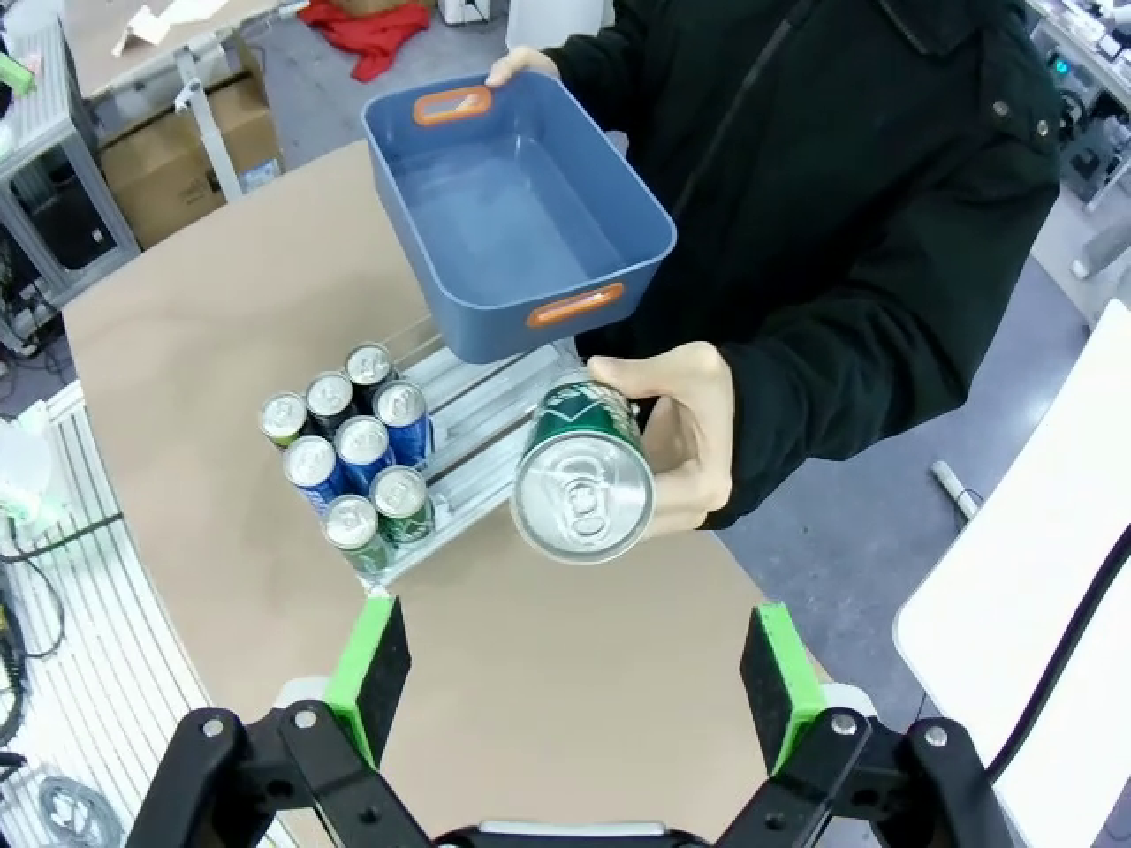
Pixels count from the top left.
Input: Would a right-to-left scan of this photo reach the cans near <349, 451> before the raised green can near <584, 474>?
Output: no
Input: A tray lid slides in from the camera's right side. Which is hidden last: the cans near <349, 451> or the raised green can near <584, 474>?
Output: the cans
